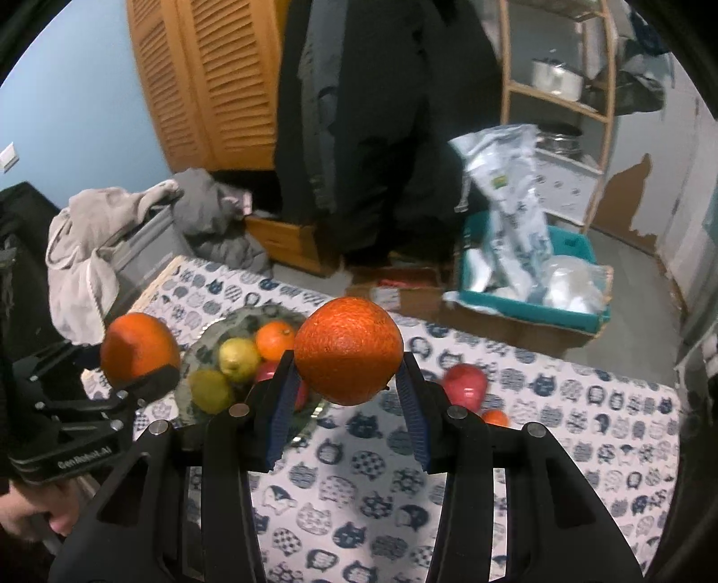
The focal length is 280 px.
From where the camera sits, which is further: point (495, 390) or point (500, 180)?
point (500, 180)

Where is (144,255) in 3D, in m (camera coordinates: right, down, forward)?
(-0.482, -0.082, 0.529)

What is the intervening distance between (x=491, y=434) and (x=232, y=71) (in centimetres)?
88.1

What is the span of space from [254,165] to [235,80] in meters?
0.287

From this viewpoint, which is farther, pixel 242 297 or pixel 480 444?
pixel 242 297

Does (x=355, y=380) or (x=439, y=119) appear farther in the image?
(x=439, y=119)

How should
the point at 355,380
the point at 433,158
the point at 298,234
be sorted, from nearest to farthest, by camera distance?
1. the point at 355,380
2. the point at 433,158
3. the point at 298,234

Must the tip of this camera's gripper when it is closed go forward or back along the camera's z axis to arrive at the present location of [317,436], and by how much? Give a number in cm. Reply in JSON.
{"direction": "forward", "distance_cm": 18.7}

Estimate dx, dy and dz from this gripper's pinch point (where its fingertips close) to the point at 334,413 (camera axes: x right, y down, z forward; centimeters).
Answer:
(-1.7, 12.2, 20.4)

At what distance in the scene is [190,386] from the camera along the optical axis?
336 mm

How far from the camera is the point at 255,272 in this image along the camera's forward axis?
1012mm

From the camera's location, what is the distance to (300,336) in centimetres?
10.9

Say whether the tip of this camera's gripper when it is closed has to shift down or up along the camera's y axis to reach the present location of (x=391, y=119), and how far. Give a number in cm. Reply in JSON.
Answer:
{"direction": "up", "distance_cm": 34.9}

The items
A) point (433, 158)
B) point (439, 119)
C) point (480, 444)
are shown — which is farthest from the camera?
point (433, 158)

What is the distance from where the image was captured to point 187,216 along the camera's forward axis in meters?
0.750

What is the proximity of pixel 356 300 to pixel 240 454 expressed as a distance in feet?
0.235

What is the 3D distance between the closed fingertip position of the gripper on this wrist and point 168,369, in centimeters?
12.1

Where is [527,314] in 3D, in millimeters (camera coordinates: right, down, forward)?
(343, 46, 444)

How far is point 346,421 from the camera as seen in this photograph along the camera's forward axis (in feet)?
1.045

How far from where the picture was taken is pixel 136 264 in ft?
1.687

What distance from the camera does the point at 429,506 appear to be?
0.241m

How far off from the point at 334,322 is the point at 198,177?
3.039 feet

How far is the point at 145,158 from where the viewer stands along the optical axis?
0.862 meters

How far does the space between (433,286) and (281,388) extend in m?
0.725

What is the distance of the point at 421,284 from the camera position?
31.06 inches

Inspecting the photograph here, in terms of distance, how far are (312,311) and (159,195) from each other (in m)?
0.609

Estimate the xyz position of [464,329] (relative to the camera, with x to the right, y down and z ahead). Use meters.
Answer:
(0.249, 0.083, 0.548)
